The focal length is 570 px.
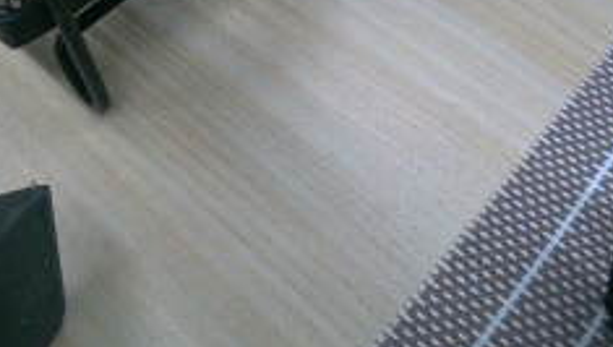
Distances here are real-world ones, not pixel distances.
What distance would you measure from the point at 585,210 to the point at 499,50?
3.8 centimetres

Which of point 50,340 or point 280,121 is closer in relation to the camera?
point 50,340

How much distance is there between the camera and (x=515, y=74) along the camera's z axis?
120 millimetres

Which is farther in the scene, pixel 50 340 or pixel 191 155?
pixel 191 155

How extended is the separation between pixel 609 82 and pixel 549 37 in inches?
0.61

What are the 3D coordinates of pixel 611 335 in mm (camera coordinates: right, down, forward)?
(50, 27, 96)

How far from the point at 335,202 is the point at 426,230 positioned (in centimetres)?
1.7

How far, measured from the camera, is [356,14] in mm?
126

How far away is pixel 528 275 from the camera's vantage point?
10.0 cm

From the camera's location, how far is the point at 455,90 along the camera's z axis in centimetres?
11.8

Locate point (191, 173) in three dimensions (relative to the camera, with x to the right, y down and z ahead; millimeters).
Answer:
(-22, 0, 107)

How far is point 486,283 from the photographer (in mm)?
99

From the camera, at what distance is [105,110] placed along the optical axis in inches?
4.33

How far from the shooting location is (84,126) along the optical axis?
0.365 feet

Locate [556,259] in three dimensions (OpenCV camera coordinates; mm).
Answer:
(44, 15, 102)

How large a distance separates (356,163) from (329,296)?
0.086 ft

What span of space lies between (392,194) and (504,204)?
2.0cm

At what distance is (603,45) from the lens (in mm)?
125

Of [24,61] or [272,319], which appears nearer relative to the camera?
[272,319]

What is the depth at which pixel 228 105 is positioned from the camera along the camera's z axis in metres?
0.114

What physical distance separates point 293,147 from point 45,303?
0.172 feet
